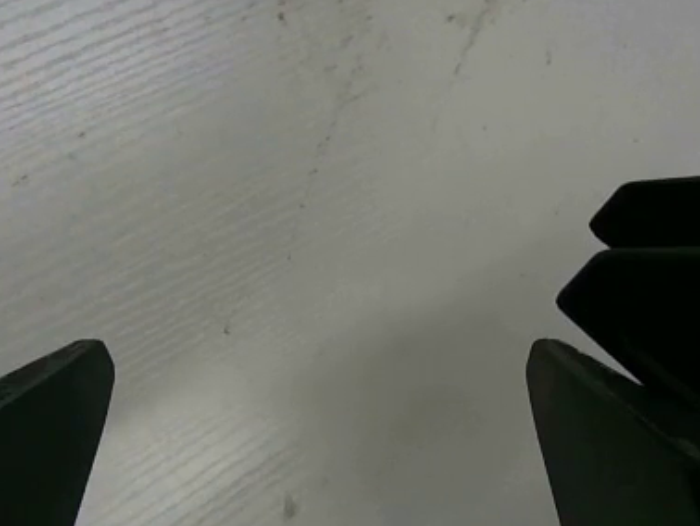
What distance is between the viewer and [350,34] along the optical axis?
0.24m

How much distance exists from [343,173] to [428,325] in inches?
2.44

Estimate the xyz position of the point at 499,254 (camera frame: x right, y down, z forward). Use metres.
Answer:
(0.056, -0.003, 0.273)

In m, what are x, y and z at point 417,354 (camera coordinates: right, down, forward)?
(0.024, 0.032, 0.252)

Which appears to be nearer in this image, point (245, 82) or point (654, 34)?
point (245, 82)

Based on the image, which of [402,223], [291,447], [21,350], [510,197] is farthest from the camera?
[510,197]

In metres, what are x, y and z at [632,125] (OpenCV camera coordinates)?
(0.123, -0.060, 0.316)

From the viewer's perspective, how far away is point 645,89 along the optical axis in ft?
1.05

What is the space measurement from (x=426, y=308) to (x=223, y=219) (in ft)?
0.27

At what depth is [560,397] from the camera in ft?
0.43

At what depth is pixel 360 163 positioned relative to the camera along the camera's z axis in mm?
241

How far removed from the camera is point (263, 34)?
223 millimetres

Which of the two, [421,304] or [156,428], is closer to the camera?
[156,428]

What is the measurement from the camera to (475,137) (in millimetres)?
267

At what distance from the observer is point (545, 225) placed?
0.29m

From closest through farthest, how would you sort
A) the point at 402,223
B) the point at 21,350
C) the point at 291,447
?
the point at 21,350, the point at 291,447, the point at 402,223

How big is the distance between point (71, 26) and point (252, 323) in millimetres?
97

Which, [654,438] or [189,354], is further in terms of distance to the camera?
[189,354]

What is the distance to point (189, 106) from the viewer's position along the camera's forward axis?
0.21 metres

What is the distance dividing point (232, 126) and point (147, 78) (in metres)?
0.03

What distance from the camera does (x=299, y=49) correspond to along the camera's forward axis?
22.9 cm

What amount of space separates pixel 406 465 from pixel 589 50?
0.18 metres

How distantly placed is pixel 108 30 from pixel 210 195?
0.174ft
